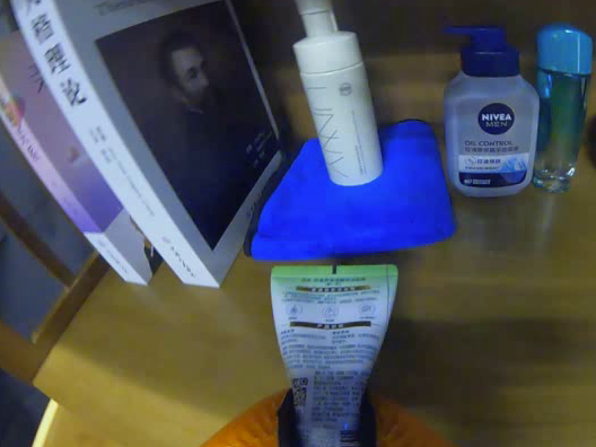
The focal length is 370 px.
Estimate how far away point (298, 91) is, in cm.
31.8
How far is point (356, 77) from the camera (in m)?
0.213
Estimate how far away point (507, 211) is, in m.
0.238
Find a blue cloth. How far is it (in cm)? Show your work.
Pixel: (329, 219)
Edge pixels: (261, 213), (442, 177)
Span in pixels = sqrt((442 - 261)^2 + (213 - 177)^2) = 185 px
Real span: about 13.0 cm
Distance = focal length * real span / span in pixels = 370 * 13.0 / 185 = 26.0 cm
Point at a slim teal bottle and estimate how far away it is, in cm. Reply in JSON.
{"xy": [564, 44], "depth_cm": 14.8}
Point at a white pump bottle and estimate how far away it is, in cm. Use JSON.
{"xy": [329, 50], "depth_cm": 19.4}
